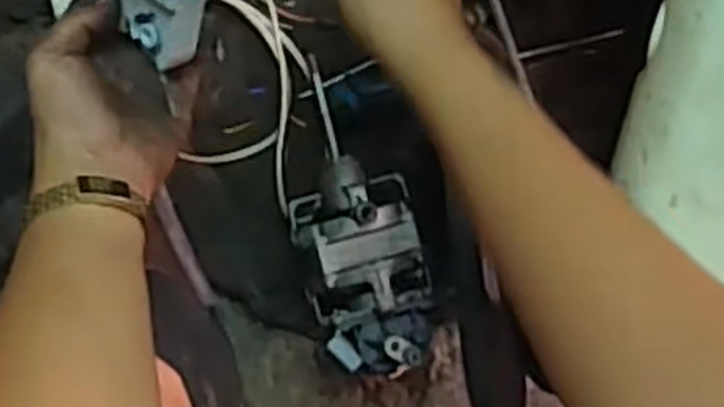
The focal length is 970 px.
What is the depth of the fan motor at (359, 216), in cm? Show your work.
Opposite edges: (307, 55), (400, 377)
True size: about 21.4 cm
Size in the image = sqrt((400 - 307)^2 + (377 - 55)^2) = 335 px
Depth = focal length * true size / size in the image = 970 * 21.4 / 335 = 62.0 cm
